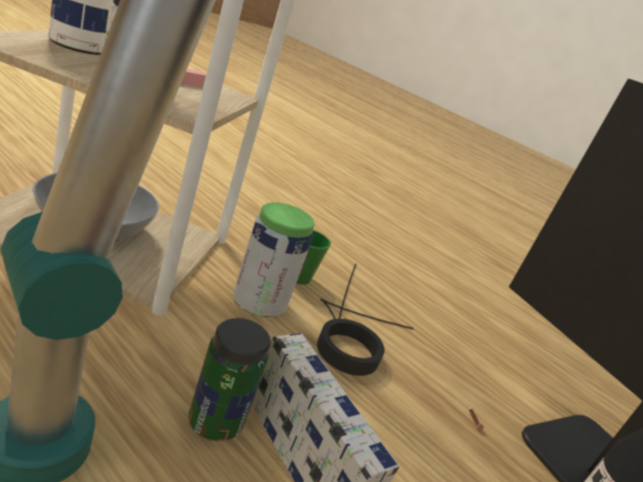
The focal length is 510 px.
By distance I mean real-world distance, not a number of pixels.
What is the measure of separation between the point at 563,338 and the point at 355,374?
53.6cm

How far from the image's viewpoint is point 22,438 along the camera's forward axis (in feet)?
1.408

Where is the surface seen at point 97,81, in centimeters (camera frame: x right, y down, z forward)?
(-14.1, -10.1, 32.5)

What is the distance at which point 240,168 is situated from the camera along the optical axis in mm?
840

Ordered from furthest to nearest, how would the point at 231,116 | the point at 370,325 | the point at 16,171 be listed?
the point at 16,171
the point at 370,325
the point at 231,116

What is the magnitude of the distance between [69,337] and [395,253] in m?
0.811

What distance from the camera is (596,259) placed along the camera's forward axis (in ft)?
2.310

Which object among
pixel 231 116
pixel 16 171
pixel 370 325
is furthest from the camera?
pixel 16 171

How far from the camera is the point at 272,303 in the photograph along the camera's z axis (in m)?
0.740

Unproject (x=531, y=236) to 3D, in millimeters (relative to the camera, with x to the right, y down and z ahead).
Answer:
(646, -12, 1561)

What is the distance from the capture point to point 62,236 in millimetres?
353

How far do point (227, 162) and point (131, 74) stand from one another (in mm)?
950

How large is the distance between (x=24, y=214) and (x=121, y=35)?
55.8 cm

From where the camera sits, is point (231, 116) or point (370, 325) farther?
point (370, 325)

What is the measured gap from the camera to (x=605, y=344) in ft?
2.255

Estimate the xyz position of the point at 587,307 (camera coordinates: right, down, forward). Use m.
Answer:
(0.373, 0.093, 0.711)

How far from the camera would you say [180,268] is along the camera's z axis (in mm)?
773

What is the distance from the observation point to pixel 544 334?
100.5cm

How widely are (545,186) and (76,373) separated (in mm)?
2319

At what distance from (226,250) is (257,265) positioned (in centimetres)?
18.9

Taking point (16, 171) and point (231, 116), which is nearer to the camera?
point (231, 116)

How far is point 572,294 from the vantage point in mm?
732
